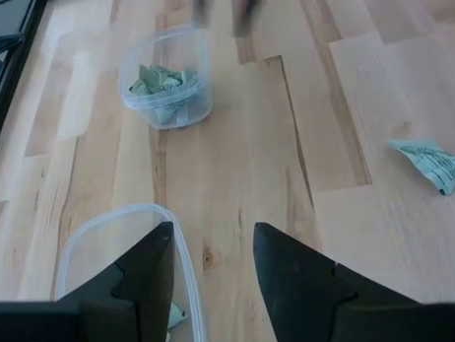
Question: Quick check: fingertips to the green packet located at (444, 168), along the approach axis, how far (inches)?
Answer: About 4.1 inches along the axis.

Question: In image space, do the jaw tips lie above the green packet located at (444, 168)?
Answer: No.

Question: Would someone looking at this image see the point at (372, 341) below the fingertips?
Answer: Yes.

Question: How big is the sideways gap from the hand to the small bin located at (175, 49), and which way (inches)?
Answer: Roughly 0.9 inches left for the small bin located at (175, 49).

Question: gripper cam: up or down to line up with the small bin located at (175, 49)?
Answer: Shift up.

